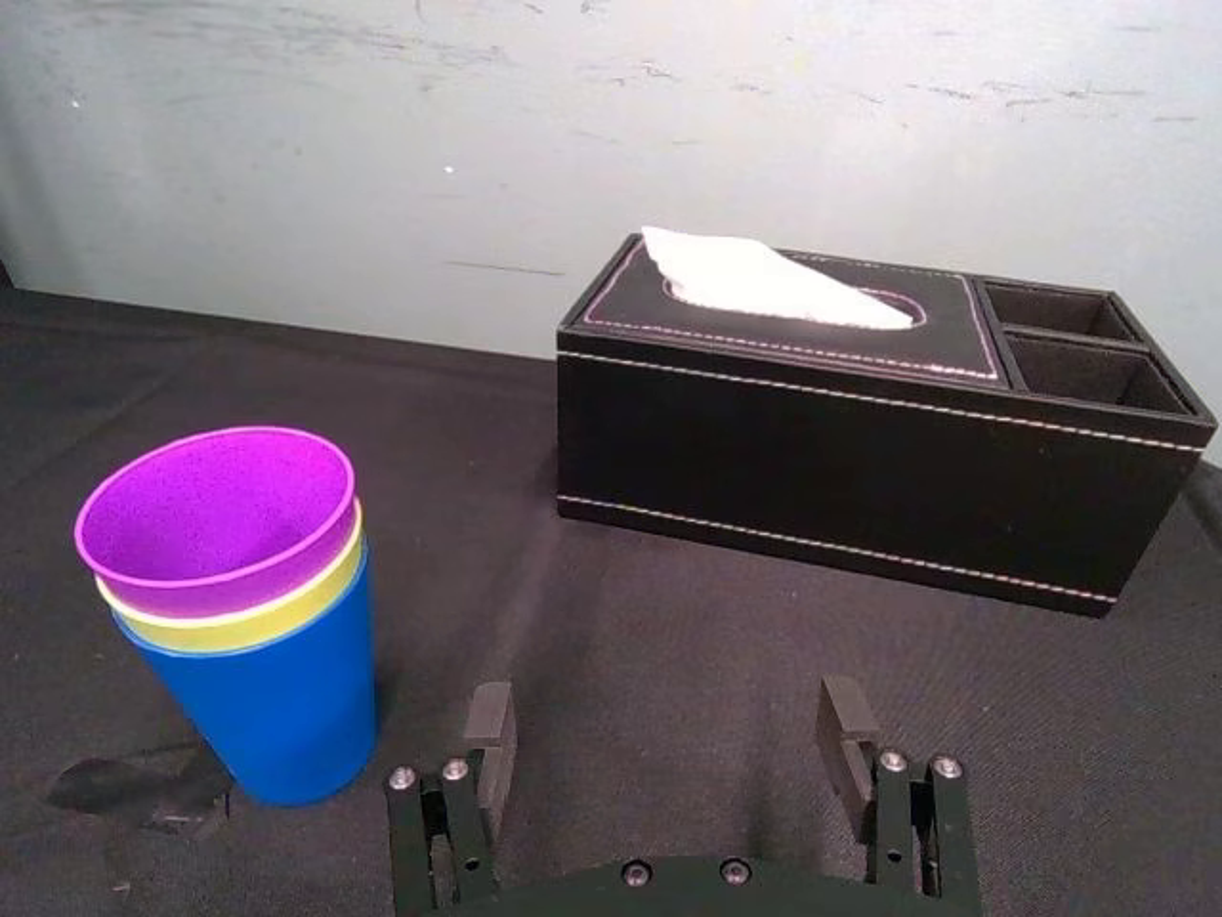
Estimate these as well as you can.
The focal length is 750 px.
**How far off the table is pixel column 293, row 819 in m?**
Around 0.000 m.

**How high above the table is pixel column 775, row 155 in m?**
Around 0.081 m.

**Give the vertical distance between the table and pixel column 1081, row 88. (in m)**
Around 0.146 m.

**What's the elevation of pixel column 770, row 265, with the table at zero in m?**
Around 0.110 m.

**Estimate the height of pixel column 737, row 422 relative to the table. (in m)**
Around 0.066 m.

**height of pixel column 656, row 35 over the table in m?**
Around 0.161 m.

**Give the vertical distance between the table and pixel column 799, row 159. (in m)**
Around 0.079 m.

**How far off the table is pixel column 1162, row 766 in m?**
Around 0.000 m.

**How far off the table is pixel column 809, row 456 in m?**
Around 0.056 m.

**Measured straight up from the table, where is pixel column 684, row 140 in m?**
Around 0.085 m.

